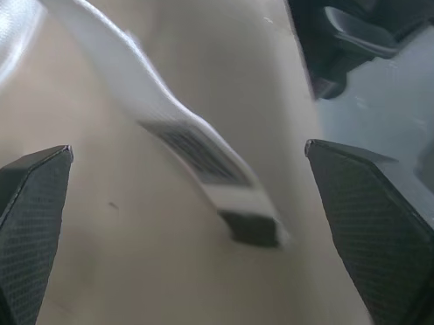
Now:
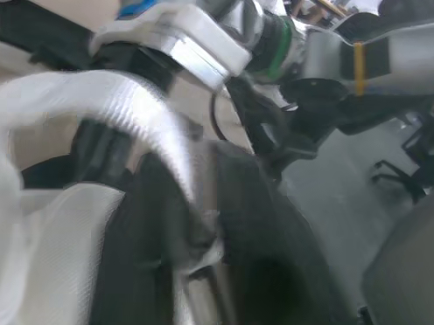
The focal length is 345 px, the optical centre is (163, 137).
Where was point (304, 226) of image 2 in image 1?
on the gripper
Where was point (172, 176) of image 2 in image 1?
moved
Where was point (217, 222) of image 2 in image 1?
moved
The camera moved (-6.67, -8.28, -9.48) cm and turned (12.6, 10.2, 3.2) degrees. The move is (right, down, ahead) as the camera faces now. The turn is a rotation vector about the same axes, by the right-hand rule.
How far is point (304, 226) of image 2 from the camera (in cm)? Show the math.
In image 1: it moves with the camera, so can't triangulate
Depth ≈ 6.4 cm
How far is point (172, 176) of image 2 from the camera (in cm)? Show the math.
In image 1: it moved, so can't triangulate
Depth ≈ 6.9 cm
